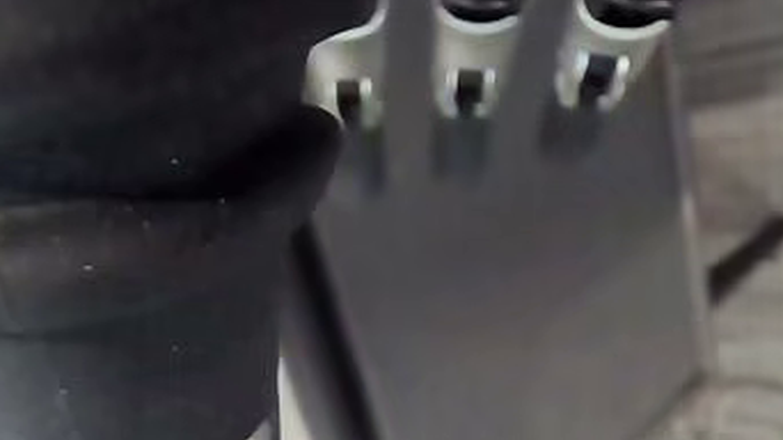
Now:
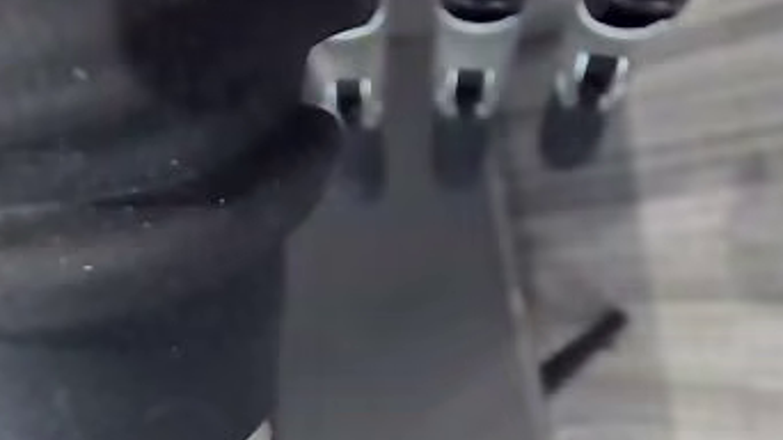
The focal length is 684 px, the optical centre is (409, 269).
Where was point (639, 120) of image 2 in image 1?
out of view
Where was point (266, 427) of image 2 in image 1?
on the gripper
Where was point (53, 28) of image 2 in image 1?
on the gripper
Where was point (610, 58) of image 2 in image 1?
on the gripper
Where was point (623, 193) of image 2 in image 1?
out of view
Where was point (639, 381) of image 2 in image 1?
out of view
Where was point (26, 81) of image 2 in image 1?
on the gripper
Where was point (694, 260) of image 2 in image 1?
out of view
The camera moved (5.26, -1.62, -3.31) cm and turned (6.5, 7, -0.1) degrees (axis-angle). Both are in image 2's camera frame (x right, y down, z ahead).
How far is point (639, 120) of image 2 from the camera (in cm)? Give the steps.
In image 1: out of view, so can't triangulate
Estimated depth ≈ 67.2 cm
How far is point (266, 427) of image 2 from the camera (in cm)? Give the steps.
In image 1: it moves with the camera, so can't triangulate
Estimated depth ≈ 7.0 cm
